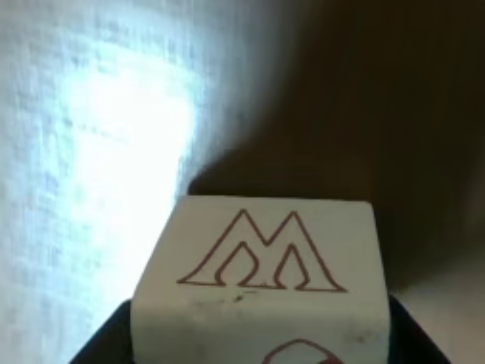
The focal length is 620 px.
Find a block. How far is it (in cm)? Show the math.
Pixel: (261, 324)
Edge pixels: (133, 334), (388, 334)
Size in pixels = 388 - 133 = 255 px
Actual size ≈ 3.0 cm
Distance from the camera = focal length · actual size / size in pixels = 620 · 3.0 / 255 = 7.3 cm
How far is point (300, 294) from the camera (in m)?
0.07
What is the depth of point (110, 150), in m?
0.10
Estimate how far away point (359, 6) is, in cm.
8.6
